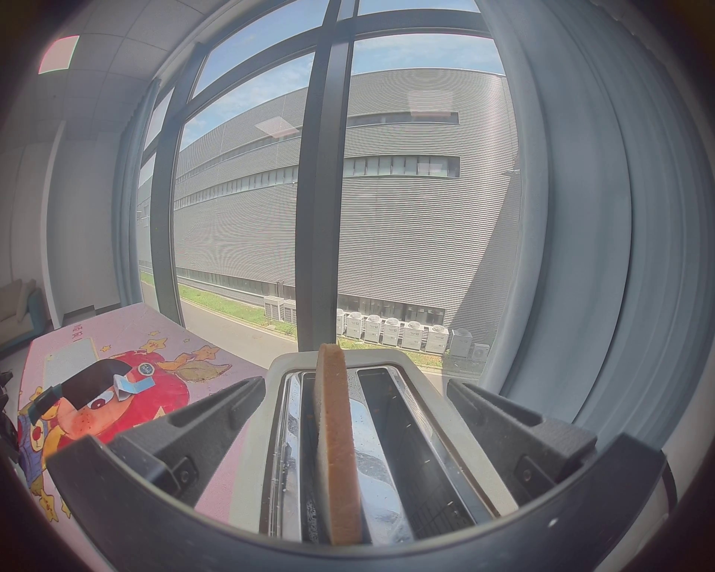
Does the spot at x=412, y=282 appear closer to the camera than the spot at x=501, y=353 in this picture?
No
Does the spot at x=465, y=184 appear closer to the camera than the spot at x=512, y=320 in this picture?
No
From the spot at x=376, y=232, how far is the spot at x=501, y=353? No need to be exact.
~41 cm
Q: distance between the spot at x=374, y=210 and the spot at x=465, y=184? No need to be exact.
~26 cm
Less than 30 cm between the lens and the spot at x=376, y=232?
No
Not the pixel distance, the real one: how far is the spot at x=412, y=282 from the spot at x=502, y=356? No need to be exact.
~28 cm
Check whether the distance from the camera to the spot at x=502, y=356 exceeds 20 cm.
Yes
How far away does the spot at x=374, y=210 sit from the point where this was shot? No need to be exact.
~50 cm
